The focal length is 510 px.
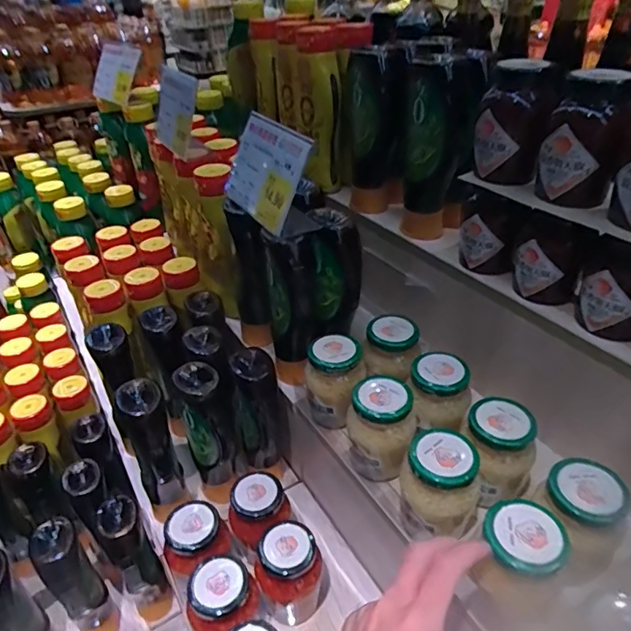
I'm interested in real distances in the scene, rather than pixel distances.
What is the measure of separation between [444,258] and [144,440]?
432mm

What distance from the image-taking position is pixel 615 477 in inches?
16.02

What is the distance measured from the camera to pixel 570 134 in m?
0.411

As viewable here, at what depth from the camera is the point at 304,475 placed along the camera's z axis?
0.723 meters

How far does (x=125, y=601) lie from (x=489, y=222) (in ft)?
2.413

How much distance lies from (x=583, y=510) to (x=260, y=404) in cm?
35.9

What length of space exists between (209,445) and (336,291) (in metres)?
0.246

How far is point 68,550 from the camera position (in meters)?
0.611

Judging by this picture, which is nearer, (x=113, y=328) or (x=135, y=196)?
(x=113, y=328)

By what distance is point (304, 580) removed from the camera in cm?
51.8

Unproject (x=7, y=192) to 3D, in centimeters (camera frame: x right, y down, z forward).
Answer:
(-73.0, -29.2, 120.1)

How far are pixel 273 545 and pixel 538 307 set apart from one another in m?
0.364

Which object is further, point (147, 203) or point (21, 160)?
point (21, 160)

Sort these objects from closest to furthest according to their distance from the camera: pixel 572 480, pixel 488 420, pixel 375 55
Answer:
pixel 572 480
pixel 488 420
pixel 375 55

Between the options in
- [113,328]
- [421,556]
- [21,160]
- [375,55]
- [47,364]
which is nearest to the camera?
[421,556]

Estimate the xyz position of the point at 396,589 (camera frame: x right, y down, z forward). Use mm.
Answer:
(52, 176, 324)

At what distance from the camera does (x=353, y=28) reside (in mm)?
662

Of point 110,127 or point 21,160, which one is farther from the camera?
point 21,160

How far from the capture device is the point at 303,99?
0.714 m

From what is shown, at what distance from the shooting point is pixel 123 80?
0.961 m

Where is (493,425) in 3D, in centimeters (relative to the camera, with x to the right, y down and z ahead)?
(16.0, 9.9, 45.6)

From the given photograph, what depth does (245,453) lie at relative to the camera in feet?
2.142

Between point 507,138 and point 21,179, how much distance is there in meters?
1.306
